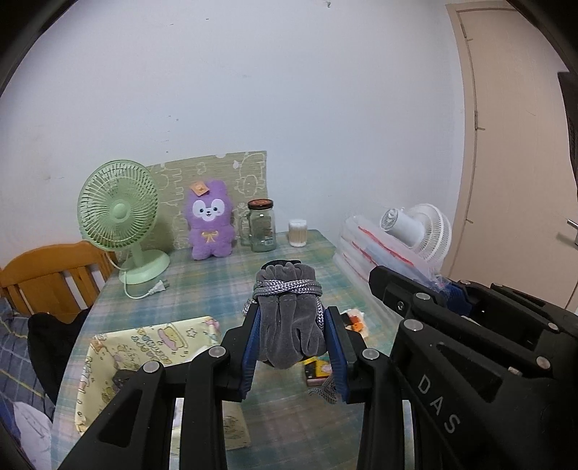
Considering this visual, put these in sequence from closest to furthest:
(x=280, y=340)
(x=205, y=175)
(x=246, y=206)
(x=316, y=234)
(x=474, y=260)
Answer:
(x=280, y=340) < (x=205, y=175) < (x=246, y=206) < (x=316, y=234) < (x=474, y=260)

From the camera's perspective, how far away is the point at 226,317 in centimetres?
40.4

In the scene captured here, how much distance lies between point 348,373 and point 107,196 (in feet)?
1.749

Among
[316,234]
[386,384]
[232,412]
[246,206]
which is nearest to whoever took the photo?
[386,384]

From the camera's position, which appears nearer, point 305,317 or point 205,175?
point 305,317

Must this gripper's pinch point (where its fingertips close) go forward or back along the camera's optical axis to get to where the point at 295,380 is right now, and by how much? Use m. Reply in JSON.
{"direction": "forward", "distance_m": 0.156}

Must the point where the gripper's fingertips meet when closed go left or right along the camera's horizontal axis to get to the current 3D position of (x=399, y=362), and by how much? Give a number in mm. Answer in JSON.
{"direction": "right", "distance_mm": 37}

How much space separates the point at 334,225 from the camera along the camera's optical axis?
2.703 feet

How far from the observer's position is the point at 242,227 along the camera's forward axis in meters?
0.703

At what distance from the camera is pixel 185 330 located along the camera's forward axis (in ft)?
0.855

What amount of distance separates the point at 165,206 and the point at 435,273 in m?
0.698

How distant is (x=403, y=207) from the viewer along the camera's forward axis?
0.898m

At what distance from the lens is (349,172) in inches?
29.42

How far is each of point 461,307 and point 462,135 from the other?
4.341 feet

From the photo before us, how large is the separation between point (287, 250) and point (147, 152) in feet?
1.714

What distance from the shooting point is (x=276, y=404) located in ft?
0.823

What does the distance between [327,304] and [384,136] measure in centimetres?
68.7

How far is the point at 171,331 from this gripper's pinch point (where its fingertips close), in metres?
0.214

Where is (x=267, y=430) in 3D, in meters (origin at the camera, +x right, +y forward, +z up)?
(-0.031, 0.214, -0.224)

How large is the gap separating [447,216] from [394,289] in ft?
4.151

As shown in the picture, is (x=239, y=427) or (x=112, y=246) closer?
(x=239, y=427)

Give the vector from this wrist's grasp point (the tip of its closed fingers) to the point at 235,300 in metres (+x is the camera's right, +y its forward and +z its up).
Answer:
(-0.117, 0.319, -0.065)

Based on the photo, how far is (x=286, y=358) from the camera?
0.346 feet

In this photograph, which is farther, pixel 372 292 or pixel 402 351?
pixel 372 292

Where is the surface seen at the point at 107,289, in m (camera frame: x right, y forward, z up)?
(-0.512, 0.458, -0.101)

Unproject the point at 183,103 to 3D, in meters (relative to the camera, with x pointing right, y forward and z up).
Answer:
(-0.310, 0.478, 0.431)

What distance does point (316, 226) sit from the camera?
31.62 inches
